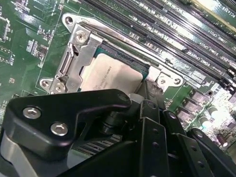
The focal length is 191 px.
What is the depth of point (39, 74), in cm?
15.6
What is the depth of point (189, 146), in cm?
9.7
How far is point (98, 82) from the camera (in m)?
0.151
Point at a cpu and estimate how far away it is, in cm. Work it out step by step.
Pixel: (108, 76)
Endpoints: (83, 71), (142, 75)
Span in the image = sqrt((142 - 83)**2 + (75 - 71)**2) = 59 px
Real span ~ 4.6 cm
Distance from the camera = focal length * real span / span in the image = 191 * 4.6 / 59 = 14.9 cm
